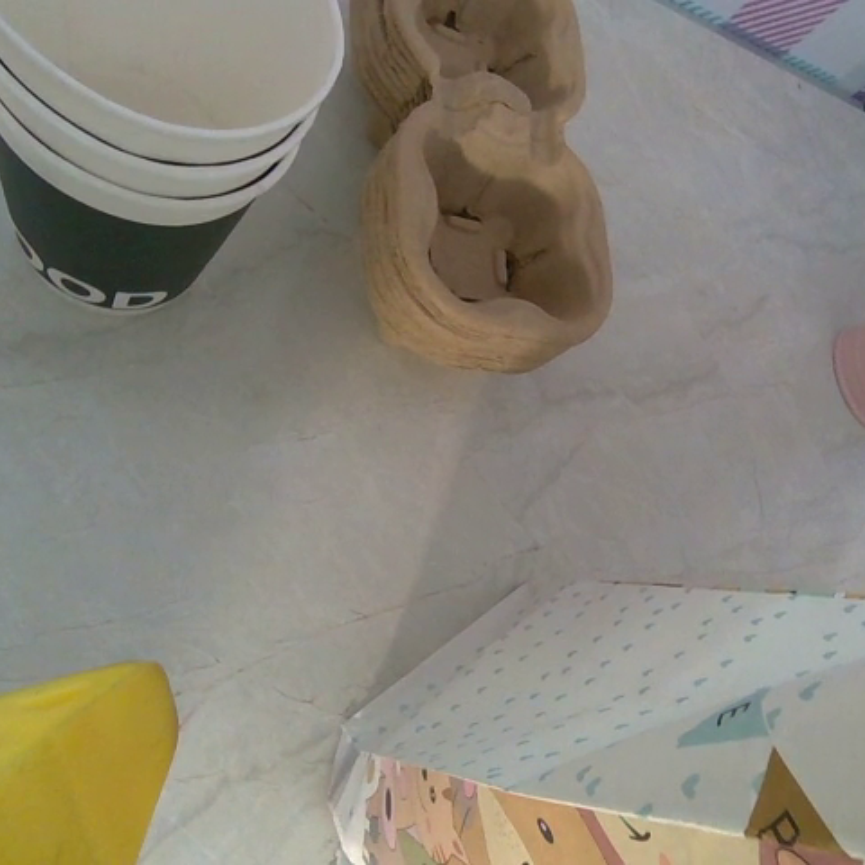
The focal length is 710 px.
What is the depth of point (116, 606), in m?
0.25
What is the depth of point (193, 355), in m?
0.29
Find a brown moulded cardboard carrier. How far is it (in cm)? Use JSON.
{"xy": [485, 235], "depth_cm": 33.9}
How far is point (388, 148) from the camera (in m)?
0.28
